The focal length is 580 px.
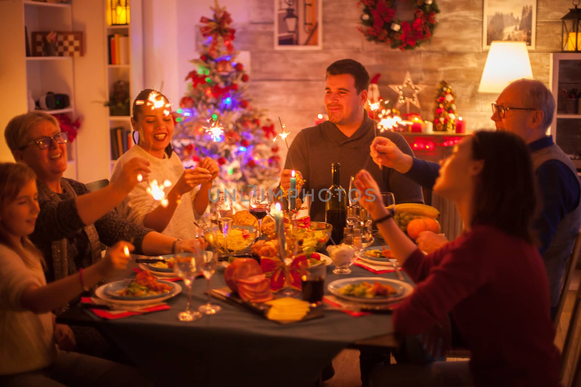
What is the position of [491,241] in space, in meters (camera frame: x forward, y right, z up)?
(1.57, 0.54, -0.13)

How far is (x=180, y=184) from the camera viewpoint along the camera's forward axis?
2.75 m

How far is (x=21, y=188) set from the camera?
184 cm

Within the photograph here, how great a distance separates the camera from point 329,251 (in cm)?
226

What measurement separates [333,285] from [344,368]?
4.55 feet

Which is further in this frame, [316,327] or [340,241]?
[340,241]

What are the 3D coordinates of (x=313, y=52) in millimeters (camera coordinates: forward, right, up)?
(6055, 237, 1478)

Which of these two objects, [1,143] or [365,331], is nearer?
[365,331]

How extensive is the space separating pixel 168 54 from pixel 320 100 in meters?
1.69

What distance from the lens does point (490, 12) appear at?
18.6 ft

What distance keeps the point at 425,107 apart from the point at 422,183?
3257mm

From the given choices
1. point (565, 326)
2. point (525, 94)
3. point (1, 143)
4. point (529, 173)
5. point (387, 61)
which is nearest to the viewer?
point (529, 173)

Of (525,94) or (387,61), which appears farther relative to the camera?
(387,61)

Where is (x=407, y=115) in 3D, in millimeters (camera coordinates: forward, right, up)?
(5543, 1123, 750)

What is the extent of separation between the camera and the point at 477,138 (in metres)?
1.66

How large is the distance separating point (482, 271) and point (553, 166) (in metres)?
0.91

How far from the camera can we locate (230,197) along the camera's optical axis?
152 inches

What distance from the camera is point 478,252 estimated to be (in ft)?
5.12

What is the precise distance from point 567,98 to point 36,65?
5016 millimetres

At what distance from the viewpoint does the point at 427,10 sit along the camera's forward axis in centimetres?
562

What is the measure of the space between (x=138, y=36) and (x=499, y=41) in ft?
11.4

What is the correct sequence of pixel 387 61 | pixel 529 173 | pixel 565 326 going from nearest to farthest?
pixel 529 173
pixel 565 326
pixel 387 61

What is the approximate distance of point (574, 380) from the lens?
2.18 meters
